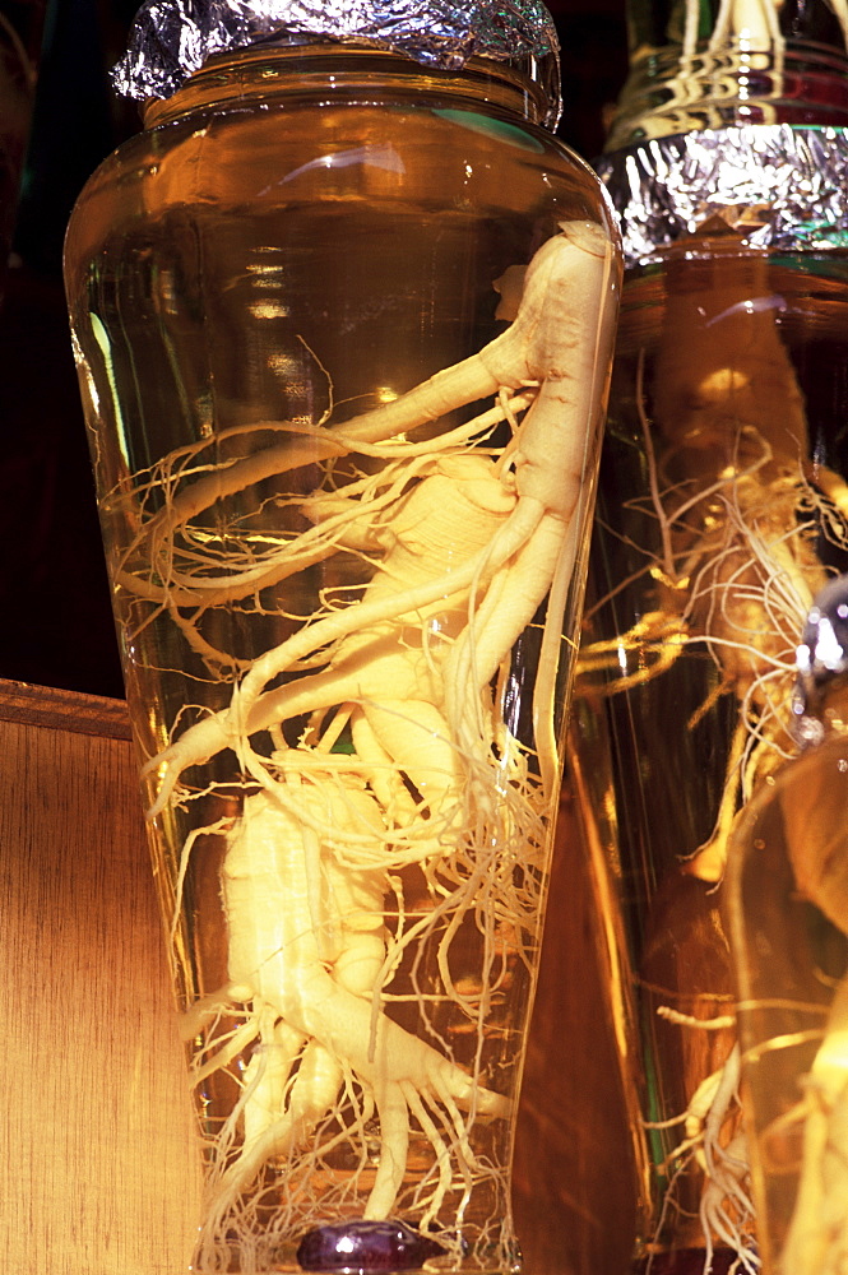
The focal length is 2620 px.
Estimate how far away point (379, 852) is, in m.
0.625
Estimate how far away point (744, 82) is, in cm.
77.0
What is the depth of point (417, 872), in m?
0.629
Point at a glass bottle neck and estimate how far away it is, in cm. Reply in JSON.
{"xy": [351, 83], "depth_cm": 65.7}
